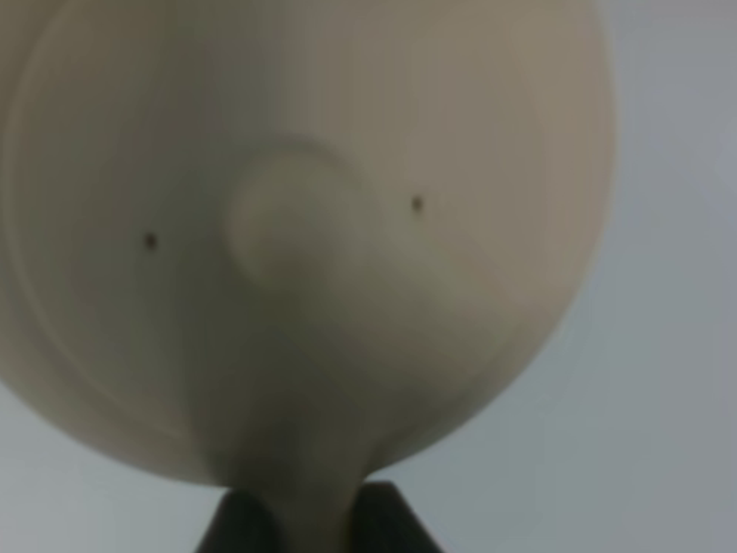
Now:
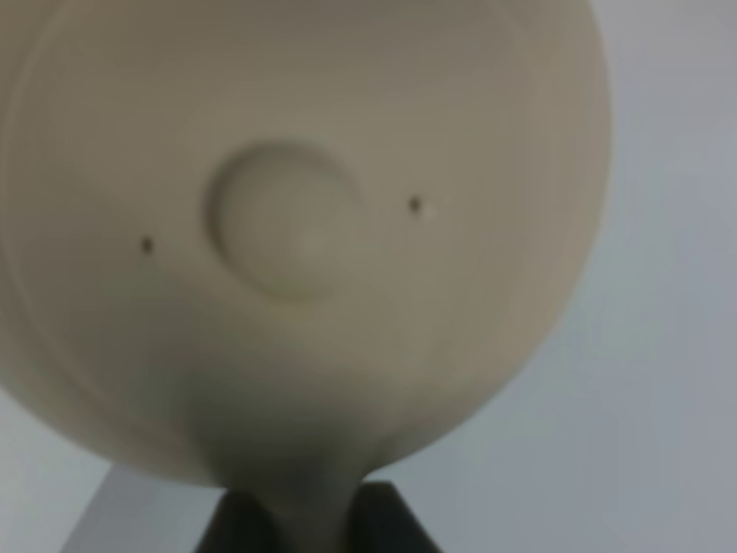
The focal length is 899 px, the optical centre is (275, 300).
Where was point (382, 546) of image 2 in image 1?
on the gripper
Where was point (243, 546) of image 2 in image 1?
on the gripper
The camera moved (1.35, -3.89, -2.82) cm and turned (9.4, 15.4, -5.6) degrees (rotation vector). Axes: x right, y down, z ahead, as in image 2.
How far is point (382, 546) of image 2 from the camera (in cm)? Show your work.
In image 1: it moves with the camera, so can't triangulate
Depth by eye ≈ 9.7 cm
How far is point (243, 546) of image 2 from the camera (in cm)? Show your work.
In image 1: it moves with the camera, so can't triangulate
Depth by eye ≈ 9.8 cm
